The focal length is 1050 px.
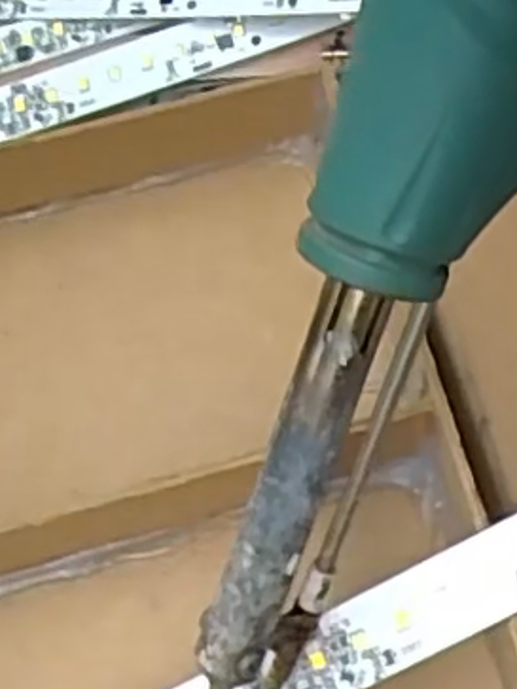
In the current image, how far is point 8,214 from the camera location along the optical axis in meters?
0.316

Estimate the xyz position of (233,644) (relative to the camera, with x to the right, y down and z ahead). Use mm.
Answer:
(-4, 55, 205)

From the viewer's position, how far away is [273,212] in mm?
306

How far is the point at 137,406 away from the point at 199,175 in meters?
0.073

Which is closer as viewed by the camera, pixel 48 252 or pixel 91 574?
pixel 91 574

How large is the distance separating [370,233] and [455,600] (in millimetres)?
94

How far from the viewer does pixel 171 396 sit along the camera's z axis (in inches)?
11.45

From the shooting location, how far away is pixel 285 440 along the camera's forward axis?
0.192m

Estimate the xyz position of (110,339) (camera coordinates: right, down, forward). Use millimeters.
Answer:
(-41, -2, 302)

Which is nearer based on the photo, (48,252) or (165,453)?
(165,453)

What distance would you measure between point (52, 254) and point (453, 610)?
0.159m

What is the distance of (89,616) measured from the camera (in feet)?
0.882

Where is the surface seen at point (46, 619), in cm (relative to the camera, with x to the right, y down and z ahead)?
(-5.1, 6.6, 27.0)

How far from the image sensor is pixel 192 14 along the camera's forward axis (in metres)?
0.297

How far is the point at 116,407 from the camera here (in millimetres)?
293

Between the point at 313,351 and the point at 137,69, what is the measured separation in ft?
0.491

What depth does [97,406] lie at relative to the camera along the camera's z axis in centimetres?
29.4

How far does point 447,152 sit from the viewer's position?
16.1 cm

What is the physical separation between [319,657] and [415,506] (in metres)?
0.050

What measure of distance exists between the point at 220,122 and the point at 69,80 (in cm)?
4.7
